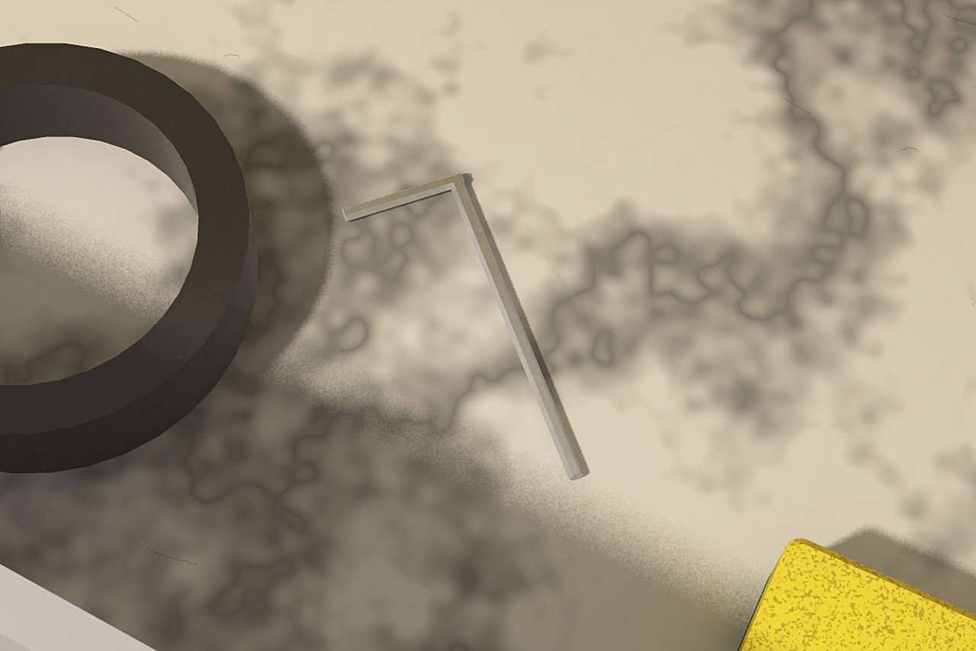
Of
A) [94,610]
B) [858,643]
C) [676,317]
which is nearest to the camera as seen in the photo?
[858,643]

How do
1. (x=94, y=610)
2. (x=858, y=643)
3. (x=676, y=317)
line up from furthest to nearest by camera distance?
(x=676, y=317)
(x=94, y=610)
(x=858, y=643)

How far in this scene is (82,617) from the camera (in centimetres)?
28.7

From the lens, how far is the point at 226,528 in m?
0.418

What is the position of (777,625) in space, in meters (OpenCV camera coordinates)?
(0.059, 0.062, 0.386)

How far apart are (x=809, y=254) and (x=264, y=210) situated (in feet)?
0.430

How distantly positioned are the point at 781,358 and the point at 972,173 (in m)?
0.071

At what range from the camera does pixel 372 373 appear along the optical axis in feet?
1.428

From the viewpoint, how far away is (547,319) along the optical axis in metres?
0.442

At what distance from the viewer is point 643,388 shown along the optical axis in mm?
436

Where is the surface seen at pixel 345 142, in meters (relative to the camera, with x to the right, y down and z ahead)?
(-0.035, -0.045, 0.461)

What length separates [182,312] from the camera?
0.414m

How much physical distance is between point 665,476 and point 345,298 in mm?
86

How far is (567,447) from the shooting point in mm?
426

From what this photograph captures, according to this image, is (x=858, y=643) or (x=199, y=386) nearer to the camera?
(x=858, y=643)

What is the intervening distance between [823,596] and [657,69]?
14.9cm

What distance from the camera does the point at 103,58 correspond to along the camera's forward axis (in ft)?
1.445

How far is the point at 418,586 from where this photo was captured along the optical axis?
41.4 centimetres

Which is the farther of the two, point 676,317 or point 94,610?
point 676,317

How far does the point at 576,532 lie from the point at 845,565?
0.203 ft

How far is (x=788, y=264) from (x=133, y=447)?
0.160 metres

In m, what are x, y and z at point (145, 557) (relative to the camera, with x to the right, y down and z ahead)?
(-0.076, 0.051, 0.415)
